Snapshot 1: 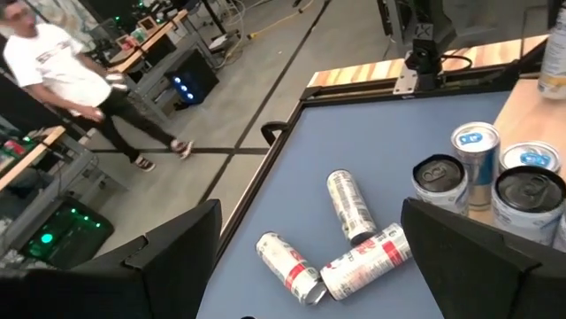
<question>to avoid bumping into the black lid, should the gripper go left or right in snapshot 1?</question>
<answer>left</answer>
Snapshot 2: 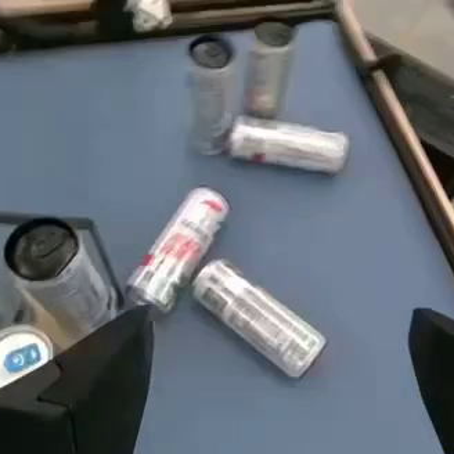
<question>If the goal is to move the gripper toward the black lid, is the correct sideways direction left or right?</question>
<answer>left</answer>
